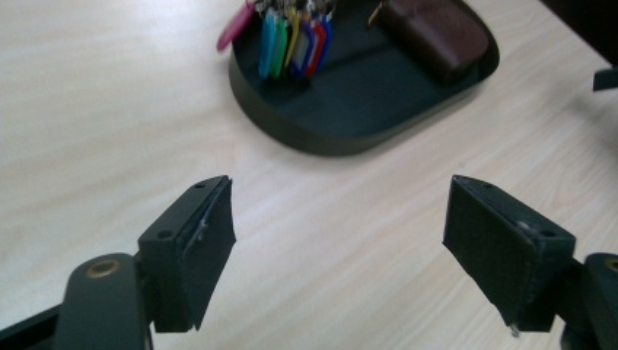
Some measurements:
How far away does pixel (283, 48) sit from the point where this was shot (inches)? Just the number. 9.2
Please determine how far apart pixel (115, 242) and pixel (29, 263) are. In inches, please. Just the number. 1.5
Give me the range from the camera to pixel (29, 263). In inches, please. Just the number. 6.2
